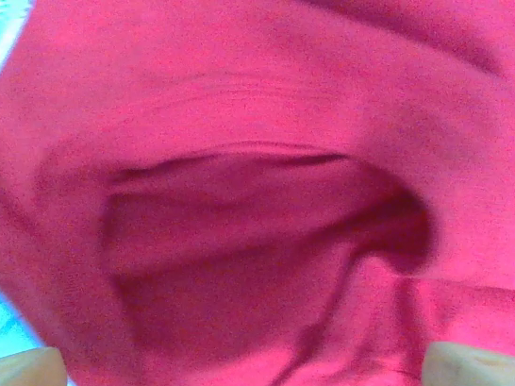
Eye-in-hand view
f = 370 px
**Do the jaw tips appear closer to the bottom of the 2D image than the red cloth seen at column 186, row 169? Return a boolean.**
True.

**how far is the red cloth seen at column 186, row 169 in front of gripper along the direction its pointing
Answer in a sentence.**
The remaining forward travel before the fingers are even with the red cloth seen at column 186, row 169 is 0.075 m.

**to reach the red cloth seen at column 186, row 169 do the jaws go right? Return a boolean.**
False

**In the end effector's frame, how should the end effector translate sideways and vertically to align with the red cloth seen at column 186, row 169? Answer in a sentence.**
The sideways and vertical offset from the gripper's axis to the red cloth seen at column 186, row 169 is 0.022 m left and 0.028 m up.

